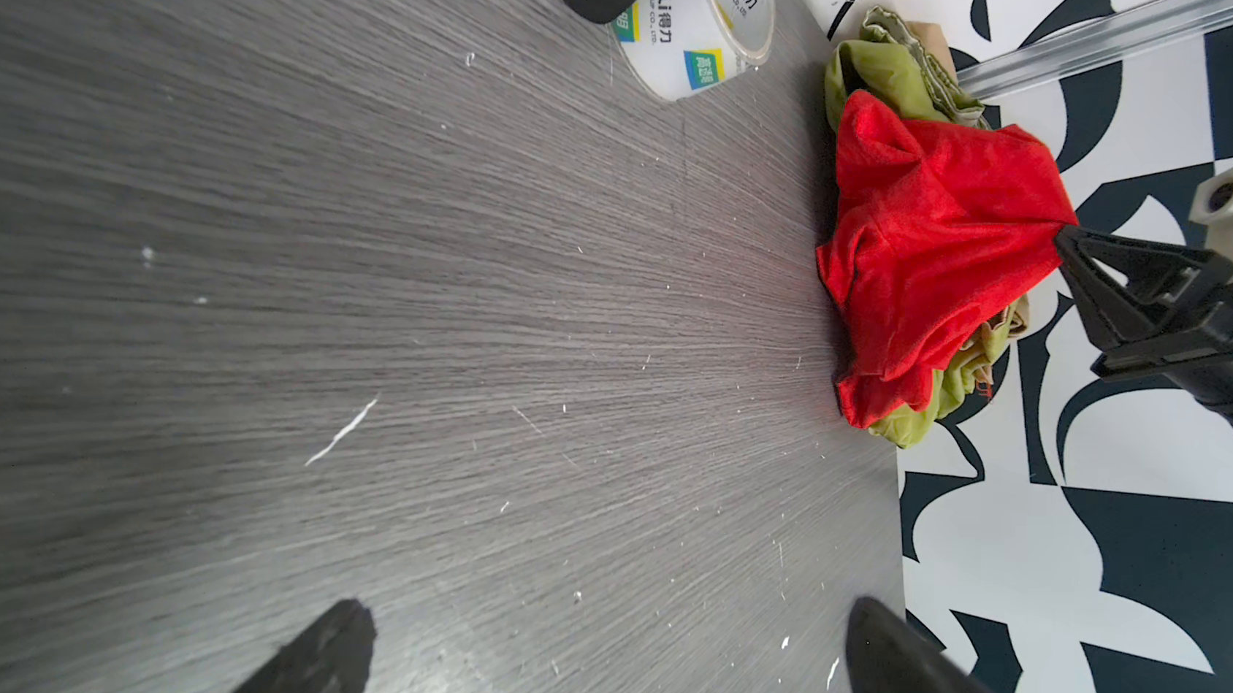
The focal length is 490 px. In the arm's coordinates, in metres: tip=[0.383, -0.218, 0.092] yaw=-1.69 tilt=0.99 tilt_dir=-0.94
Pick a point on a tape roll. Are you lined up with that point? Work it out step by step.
Tape roll: pixel (693, 36)
Going straight down, the gripper lands at: (399, 566)
Gap right in the picture ≈ 0.108 m
Gap up in the picture ≈ 0.203 m
Picture right, in the arm's axes = (cos(yaw), sin(yaw)) = (cos(-1.69), sin(-1.69)) = (-0.119, -0.993)
Picture up, in the arm's axes = (-sin(yaw), cos(yaw)) = (0.993, -0.119)
Move = gap right × picture right + gap up × picture up = 0.108 × (-0.119, -0.993) + 0.203 × (0.993, -0.119) = (0.189, -0.131) m
New position = tip + move = (0.383, -0.218) + (0.189, -0.131) = (0.572, -0.349) m
Length of the move = √(0.189² + (-0.131)²) = 0.230 m
Lined up (within 0.02 m)? 0.230 ≥ 0.02, so no
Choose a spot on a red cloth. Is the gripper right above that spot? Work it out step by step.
Red cloth: pixel (956, 207)
Going straight down, the gripper lands at: (399, 566)
Gap right in the picture ≈ 0.353 m
Gap up in the picture ≈ 0.185 m
Picture right, in the arm's axes = (cos(yaw), sin(yaw)) = (cos(-1.69), sin(-1.69)) = (-0.119, -0.993)
Picture up, in the arm's axes = (-sin(yaw), cos(yaw)) = (0.993, -0.119)
Move = gap right × picture right + gap up × picture up = 0.353 × (-0.119, -0.993) + 0.185 × (0.993, -0.119) = (0.142, -0.373) m
New position = tip + move = (0.383, -0.218) + (0.142, -0.373) = (0.525, -0.591) m
Length of the move = √(0.142² + (-0.373)²) = 0.399 m
Lined up (within 0.02 m)? 0.399 ≥ 0.02, so no
